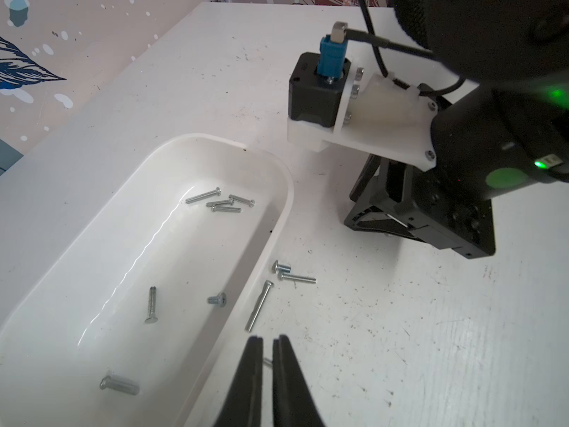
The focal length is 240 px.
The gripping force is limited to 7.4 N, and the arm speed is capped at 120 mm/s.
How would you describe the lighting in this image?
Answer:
The scene is brightly and fairly evenly lit, with only soft shadows.
Could you estimate how far point (56, 111) is from the camera?
Answer:
Approximately 41.0 centimeters.
Quick one: depth of point (127, 216)?
Answer:
23.7 centimeters, roughly.
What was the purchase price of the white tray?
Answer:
The photo cannot show that.
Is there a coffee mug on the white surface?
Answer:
No, there is not.
Need the farther of point (16, 67) and point (228, 178) from the camera.
Answer:
Point (16, 67).
How far from the camera would you say the shallow white plastic storage box @ (205, 137) is?
Answer:
It's 24.1 centimeters away.
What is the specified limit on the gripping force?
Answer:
7.4 N
